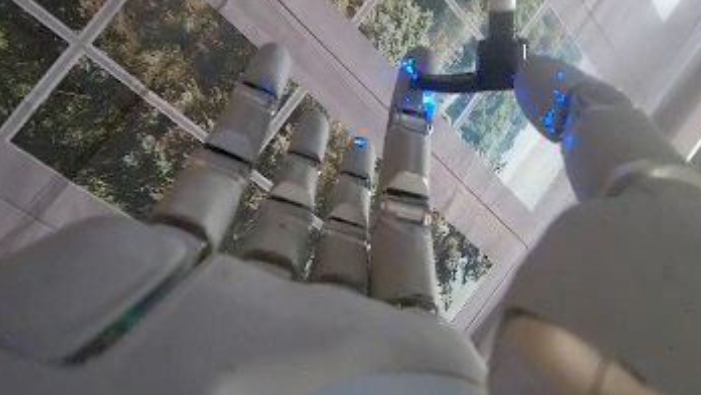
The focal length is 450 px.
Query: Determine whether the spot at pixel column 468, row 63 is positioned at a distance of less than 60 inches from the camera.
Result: yes
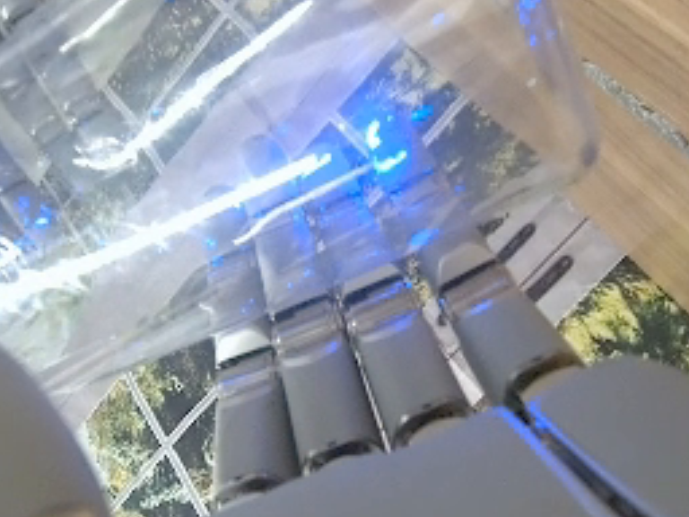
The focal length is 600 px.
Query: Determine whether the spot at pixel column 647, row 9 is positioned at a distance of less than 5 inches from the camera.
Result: no
